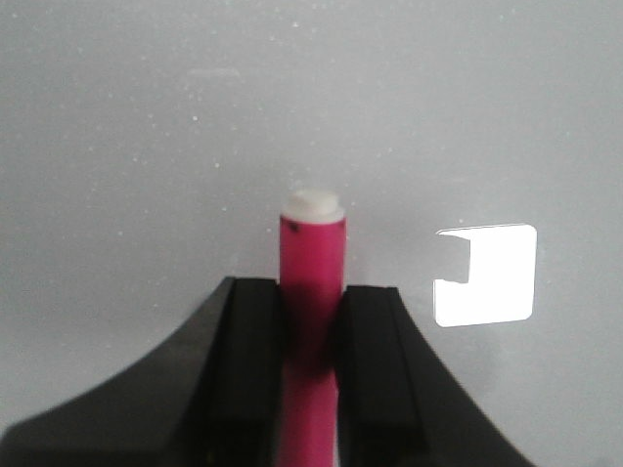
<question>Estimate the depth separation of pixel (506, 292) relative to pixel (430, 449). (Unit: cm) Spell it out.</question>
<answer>six centimetres</answer>
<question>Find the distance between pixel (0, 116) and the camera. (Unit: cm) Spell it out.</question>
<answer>eleven centimetres</answer>
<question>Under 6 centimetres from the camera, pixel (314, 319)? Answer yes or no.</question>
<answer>no</answer>
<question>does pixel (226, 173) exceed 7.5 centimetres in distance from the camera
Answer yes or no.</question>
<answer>yes</answer>
